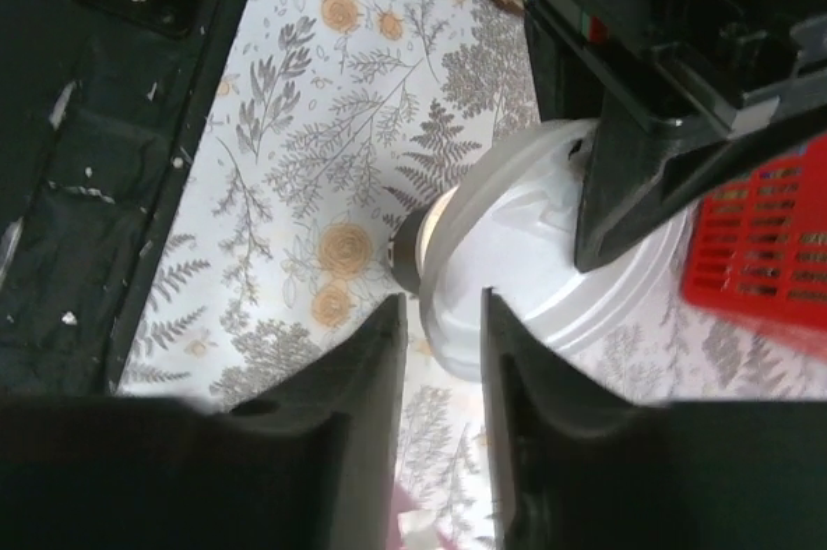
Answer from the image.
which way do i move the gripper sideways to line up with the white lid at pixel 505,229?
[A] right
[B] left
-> A
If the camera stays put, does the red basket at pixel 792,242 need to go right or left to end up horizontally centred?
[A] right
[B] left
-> B
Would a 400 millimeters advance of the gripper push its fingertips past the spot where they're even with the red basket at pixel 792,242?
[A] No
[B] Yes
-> B
